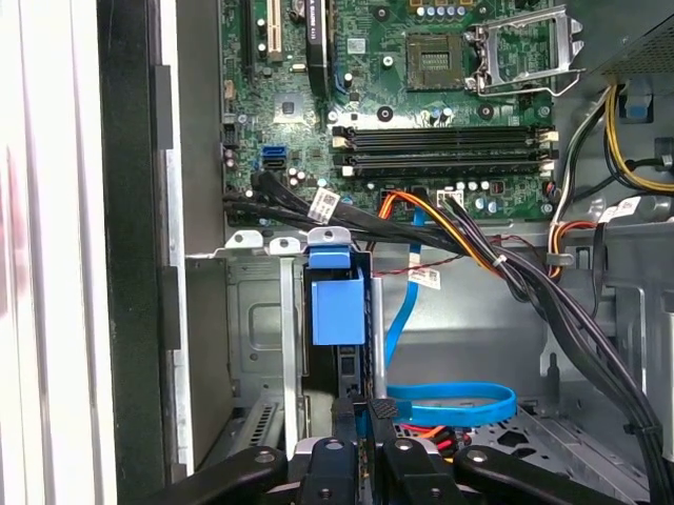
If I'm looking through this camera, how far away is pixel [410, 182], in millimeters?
About 304 millimeters

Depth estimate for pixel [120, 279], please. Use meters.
About 0.152 meters

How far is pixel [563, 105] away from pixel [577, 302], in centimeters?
About 16.0 centimeters

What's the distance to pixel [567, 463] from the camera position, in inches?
About 9.6 inches

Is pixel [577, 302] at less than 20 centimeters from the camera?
No

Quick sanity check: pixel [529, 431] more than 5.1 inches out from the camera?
Yes

